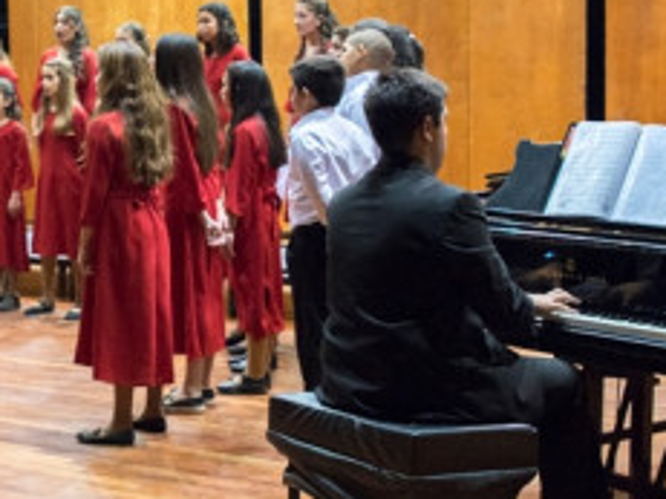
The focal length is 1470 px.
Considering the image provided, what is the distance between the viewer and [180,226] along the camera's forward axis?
5.03 metres

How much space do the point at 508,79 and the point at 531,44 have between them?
27cm

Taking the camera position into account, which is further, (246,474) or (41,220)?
(41,220)

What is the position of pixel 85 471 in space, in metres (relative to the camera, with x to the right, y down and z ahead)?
(-0.77, 0.70, 4.58)

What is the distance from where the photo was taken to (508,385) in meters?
3.40

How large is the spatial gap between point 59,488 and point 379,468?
4.89ft

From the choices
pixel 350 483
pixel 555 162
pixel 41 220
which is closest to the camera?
pixel 350 483

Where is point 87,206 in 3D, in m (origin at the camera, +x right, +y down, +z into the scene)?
(-0.78, -0.14, 4.65)

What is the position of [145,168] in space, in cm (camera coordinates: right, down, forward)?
(-59, -26, 465)

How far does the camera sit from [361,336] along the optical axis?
329 centimetres

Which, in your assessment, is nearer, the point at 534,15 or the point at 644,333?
the point at 644,333

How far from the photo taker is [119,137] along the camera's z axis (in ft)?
15.2

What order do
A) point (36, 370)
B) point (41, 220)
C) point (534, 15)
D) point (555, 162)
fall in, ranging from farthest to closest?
point (534, 15) > point (41, 220) > point (36, 370) > point (555, 162)

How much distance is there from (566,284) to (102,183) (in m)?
1.57

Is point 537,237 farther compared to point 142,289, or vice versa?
point 142,289

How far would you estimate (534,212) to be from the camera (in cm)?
402

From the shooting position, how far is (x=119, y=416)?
492 centimetres

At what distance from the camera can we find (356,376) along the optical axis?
10.9 ft

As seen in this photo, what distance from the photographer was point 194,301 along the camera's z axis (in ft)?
16.7

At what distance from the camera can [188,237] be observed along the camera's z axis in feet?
16.5

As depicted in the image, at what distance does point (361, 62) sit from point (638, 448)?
5.26ft

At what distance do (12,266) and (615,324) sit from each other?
4951 mm

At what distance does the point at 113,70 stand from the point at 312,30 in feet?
4.75
